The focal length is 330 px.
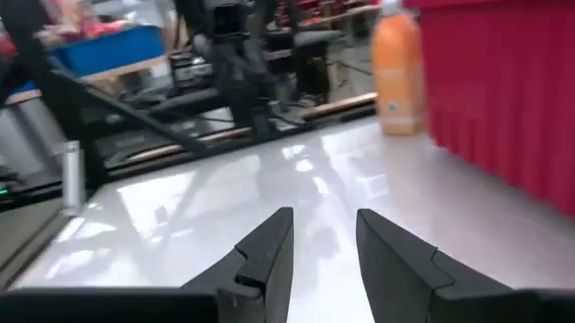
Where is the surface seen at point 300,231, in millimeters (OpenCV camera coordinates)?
(16, 85, 399)

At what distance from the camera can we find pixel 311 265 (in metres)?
0.34

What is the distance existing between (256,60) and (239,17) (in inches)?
2.43

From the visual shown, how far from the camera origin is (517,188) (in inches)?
14.53

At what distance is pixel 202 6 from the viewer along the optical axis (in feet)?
1.55

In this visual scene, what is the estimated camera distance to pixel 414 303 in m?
0.06

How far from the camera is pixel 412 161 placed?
49.0cm

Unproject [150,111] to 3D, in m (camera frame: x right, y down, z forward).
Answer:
(-0.389, -0.141, 0.935)

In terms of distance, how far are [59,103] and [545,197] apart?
0.74 meters

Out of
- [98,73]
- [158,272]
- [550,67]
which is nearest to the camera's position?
[550,67]

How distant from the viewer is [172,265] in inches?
15.48

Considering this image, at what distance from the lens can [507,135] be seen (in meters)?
0.33

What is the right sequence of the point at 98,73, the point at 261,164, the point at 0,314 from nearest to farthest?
the point at 0,314
the point at 261,164
the point at 98,73

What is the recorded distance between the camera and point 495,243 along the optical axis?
1.003 feet

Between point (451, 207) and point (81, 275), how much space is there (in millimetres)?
465

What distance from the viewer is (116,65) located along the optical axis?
2.06 meters

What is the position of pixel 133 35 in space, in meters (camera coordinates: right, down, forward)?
(-0.952, -0.775, 2.034)

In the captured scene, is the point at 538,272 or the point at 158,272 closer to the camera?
the point at 538,272

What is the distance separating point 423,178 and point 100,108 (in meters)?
0.61

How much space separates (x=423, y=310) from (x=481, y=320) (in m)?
0.02

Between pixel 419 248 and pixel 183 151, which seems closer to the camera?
pixel 419 248

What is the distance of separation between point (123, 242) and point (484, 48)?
1.666 feet

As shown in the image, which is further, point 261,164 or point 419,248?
point 261,164
